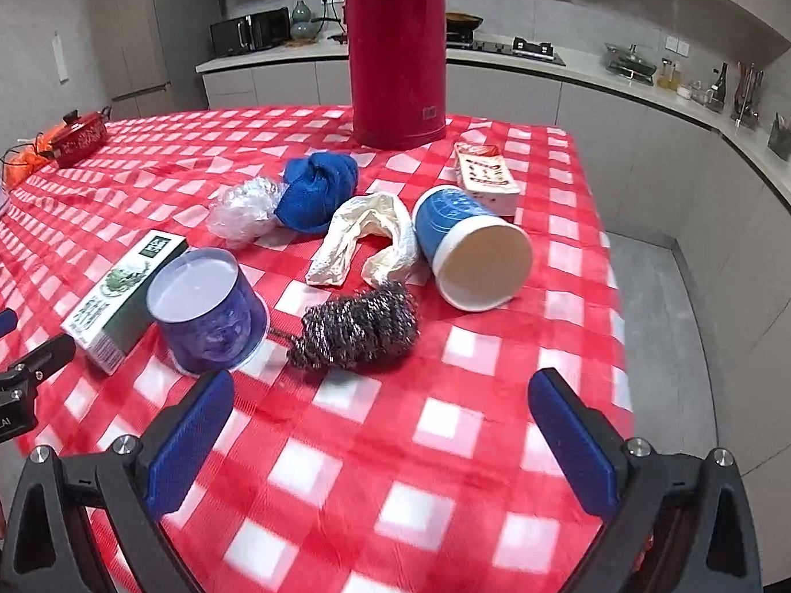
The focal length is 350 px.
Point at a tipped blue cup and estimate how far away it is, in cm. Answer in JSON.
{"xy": [468, 251], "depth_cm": 21.1}
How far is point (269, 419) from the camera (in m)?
0.189
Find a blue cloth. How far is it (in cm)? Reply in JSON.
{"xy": [319, 194], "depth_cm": 30.0}
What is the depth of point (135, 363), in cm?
21.4
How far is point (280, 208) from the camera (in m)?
0.295
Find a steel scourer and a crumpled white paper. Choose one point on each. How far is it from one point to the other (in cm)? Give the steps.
Steel scourer: pixel (356, 326), depth ≈ 19.3 cm
Crumpled white paper: pixel (399, 234), depth ≈ 26.5 cm
Offset across the image ≈ 6.4 cm
Depth offset = 26.5 − 19.3 = 7.2 cm
Straight-line distance = √(offset across the image² + depth offset²) = √(6.4² + 7.2²) = 9.6 cm
